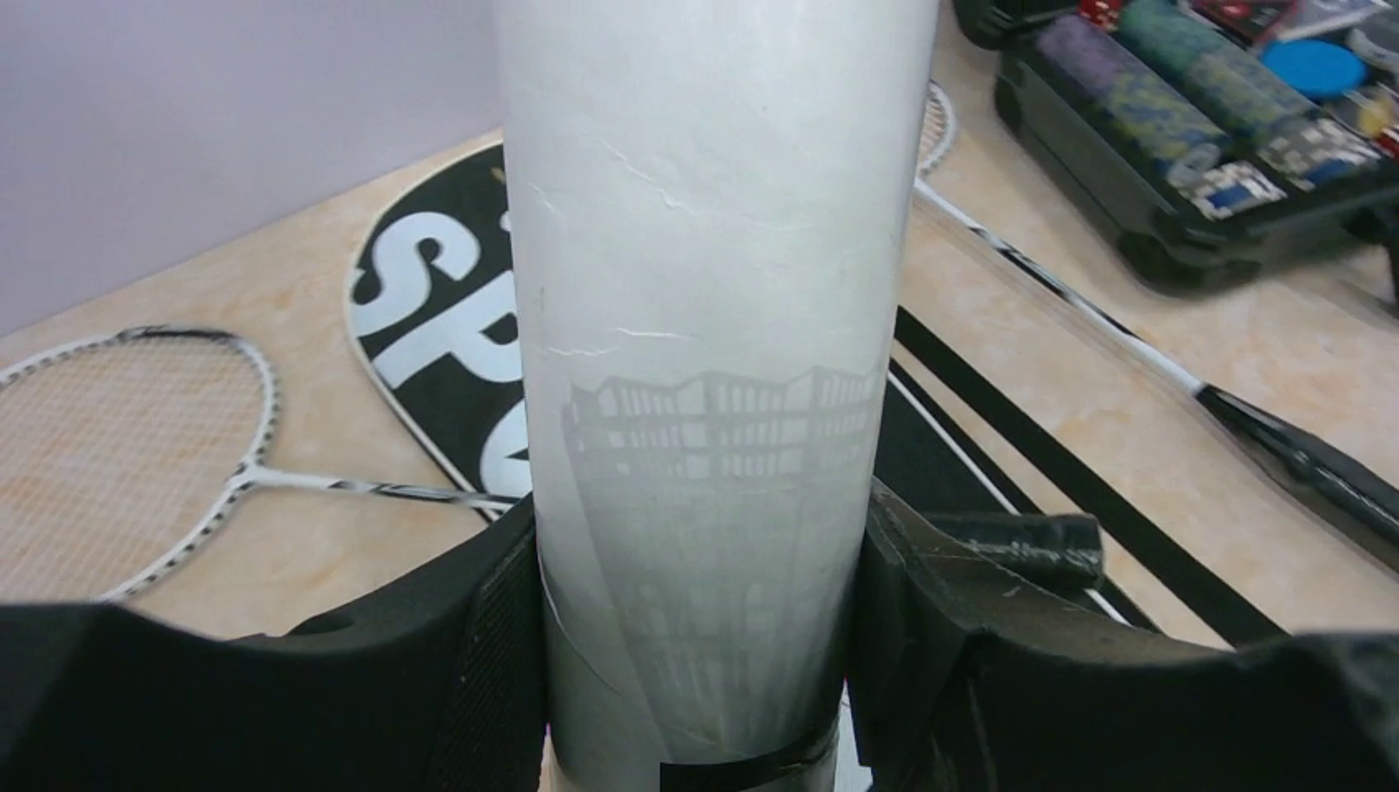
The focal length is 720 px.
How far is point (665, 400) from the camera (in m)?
0.085
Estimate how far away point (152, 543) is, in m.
0.376
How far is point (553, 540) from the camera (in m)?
0.100
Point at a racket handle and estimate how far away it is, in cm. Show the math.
Pixel: (1318, 474)
Endpoints: (1290, 491), (1326, 442)
Span in the image = √((1326 - 1290)² + (491 - 442)²) = 61 px
Actual span ≈ 2.6 cm
Distance from the camera = focal length × actual span / span in the image = 720 × 2.6 / 61 = 30.7 cm
